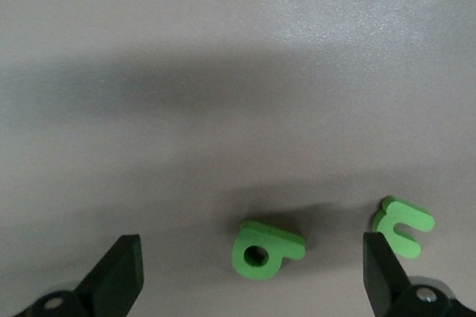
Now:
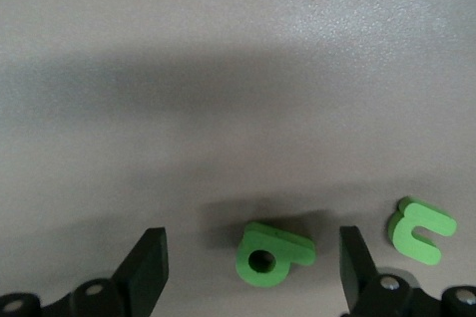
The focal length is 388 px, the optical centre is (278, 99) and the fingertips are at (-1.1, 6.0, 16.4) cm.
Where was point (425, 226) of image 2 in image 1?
[406, 223]
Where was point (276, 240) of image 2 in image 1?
[269, 237]
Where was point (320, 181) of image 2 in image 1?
[310, 181]
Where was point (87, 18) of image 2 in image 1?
[90, 19]
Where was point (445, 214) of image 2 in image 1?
[424, 212]
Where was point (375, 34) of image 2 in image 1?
[359, 47]
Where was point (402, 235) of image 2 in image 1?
[385, 231]
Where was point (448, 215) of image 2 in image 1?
[427, 213]
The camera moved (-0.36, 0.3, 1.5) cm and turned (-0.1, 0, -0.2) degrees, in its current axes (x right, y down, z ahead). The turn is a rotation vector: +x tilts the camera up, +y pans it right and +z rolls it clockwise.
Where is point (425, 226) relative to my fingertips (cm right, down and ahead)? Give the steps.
Match in image 1: (406, 223)
Lens distortion: small
Corrected for the turn = (406, 223) rotated by (0.1, 0, 0.2) degrees = (405, 223)
Parallax in x = 405 - 425 = -20 px
Pixels from centre = 405 - 278 = 127 px
Depth = (focal length * move right - pixels from centre * move ahead) / parallax = (388 * (-0.36) - 127 * 1.5) / (-20) = (-139.68 - 190.5) / (-20) = -330.18 / (-20) = 16.5 cm
Right of the camera = (x - centre x) * depth / focal length = (425 - 278) * 16.5 / 388 = 6.3 cm
Down from the camera = (y - centre y) * depth / focal length = (226 - 99) * 16.5 / 388 = 5.4 cm
Offset = (right, down, depth) - fingertips = (6.3, 5.4, 16.5) - (-1.1, 6.0, 16.4) = (7.4, -0.6, 0.1) cm
Between the fingers? no
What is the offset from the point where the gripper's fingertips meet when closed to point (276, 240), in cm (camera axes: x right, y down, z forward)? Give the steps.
Match in image 1: (269, 237)
Lens distortion: small
Corrected for the turn = (269, 237) rotated by (0.1, 0, 0.2) degrees = (269, 236)
Parallax in x = 269 - 276 = -7 px, too small to triangulate
Estimated depth ≈ 16.3 cm
Right of the camera = (x - centre x) * depth / focal length = (276 - 278) * 16.3 / 388 = -0.1 cm
Down from the camera = (y - centre y) * depth / focal length = (240 - 99) * 16.3 / 388 = 5.9 cm
Offset = (right, down, depth) - fingertips = (-0.1, 5.9, 16.3) - (-1.1, 6.0, 16.4) = (1.0, -0.1, -0.1) cm
Between the fingers? yes
